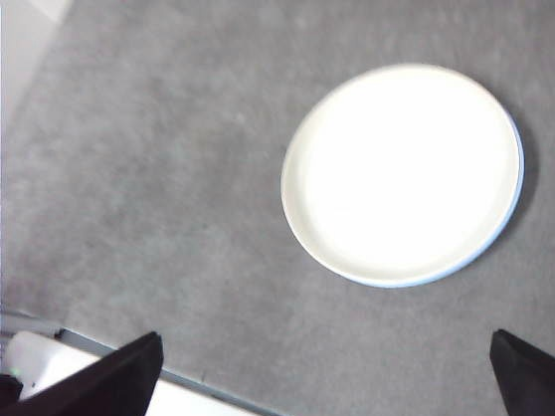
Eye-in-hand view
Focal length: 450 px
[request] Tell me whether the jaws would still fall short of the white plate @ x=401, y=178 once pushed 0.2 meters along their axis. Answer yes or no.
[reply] Yes
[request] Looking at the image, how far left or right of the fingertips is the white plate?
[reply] 0.068 meters to the right
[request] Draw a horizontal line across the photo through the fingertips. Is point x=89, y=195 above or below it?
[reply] Above
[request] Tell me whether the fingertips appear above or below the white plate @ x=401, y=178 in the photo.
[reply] Below
